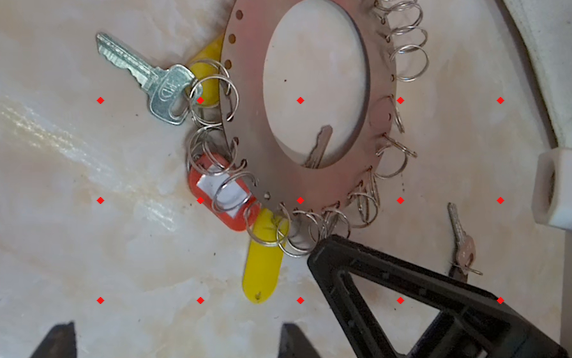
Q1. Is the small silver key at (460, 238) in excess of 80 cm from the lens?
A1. Nope.

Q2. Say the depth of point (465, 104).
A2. Around 35.3 cm.

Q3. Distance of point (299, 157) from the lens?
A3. Around 25.3 cm.

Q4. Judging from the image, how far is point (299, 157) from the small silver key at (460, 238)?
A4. Around 17.2 cm.

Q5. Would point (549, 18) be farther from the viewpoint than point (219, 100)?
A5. Yep.

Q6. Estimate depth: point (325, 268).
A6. Around 23.2 cm.

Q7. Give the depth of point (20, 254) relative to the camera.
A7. Around 15.9 cm.

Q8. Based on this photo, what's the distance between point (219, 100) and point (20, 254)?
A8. Around 10.8 cm.

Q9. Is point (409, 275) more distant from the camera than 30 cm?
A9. Nope.

